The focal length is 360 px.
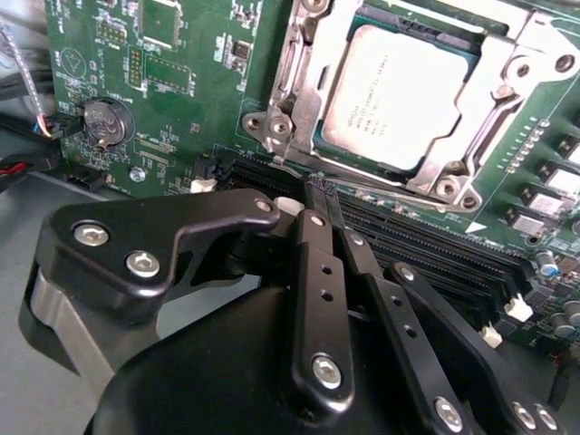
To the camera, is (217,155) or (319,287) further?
(217,155)

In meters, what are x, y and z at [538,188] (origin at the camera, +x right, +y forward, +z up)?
(0.094, 0.133, 0.010)

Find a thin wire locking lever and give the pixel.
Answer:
(390, 192)

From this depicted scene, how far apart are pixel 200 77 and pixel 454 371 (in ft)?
0.45

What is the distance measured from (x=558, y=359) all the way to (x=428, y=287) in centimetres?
11.4

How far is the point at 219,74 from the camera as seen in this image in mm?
143

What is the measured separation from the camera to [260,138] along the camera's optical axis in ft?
0.50

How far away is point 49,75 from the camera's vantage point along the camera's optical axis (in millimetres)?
176

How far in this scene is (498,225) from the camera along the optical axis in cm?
14.8

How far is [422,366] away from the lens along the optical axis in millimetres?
75

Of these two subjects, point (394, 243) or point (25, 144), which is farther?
point (25, 144)

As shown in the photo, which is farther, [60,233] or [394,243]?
[394,243]

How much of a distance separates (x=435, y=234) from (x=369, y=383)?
0.314ft

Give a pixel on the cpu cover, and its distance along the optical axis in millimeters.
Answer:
(453,173), 137 millimeters

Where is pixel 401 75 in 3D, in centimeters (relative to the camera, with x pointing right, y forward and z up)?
(3.7, 11.9, 4.7)

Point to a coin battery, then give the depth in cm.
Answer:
(107, 122), 16.0 cm

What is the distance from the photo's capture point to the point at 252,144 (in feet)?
0.51

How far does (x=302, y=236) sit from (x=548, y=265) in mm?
109

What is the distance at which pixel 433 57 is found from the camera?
114mm

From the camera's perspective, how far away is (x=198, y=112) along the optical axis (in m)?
0.15
